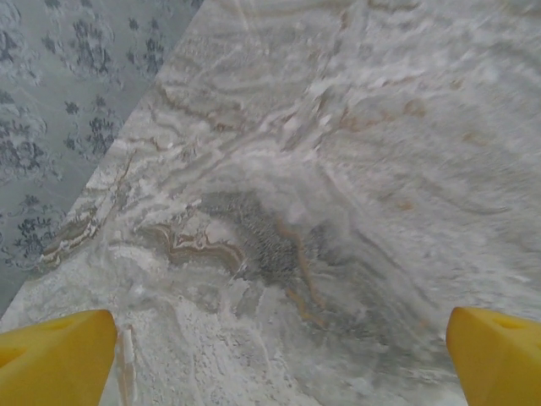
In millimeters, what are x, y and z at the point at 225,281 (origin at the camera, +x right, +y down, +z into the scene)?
(-30, 48, 205)

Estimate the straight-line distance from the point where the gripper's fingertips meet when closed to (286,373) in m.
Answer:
0.097

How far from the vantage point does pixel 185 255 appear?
8.65 inches

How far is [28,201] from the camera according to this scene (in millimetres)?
289

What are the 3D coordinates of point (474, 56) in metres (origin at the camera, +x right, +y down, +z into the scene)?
(0.142, -0.105, 0.234)

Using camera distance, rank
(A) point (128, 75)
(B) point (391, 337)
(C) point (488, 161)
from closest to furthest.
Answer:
(B) point (391, 337), (C) point (488, 161), (A) point (128, 75)

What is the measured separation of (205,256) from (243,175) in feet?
0.205

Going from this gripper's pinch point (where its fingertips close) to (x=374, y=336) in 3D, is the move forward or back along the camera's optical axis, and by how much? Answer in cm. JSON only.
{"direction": "forward", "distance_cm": 7.8}

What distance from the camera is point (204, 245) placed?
0.219 meters

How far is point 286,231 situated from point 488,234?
4.46 inches

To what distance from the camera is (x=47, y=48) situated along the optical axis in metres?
0.278

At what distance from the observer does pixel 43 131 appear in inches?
11.36

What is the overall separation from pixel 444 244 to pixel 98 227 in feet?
0.776

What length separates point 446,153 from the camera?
20.6 cm

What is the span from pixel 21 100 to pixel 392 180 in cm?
29.5

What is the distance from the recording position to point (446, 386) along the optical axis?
0.505 feet

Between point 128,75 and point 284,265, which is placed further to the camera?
point 128,75

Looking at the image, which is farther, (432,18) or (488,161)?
(432,18)

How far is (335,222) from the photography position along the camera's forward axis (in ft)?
0.670

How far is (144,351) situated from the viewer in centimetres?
19.7

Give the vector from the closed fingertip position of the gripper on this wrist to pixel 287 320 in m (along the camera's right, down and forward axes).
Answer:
(0.006, 0.030, 0.092)

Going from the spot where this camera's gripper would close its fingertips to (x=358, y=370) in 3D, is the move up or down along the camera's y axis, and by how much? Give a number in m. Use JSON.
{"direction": "down", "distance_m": 0.049}

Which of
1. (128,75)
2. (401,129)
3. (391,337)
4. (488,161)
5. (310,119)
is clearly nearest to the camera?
(391,337)

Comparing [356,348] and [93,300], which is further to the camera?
[93,300]

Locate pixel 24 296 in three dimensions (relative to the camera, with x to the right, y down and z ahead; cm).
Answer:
(-18.2, 6.7, 23.8)

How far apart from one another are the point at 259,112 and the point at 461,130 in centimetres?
14.3

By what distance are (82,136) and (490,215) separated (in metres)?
0.347
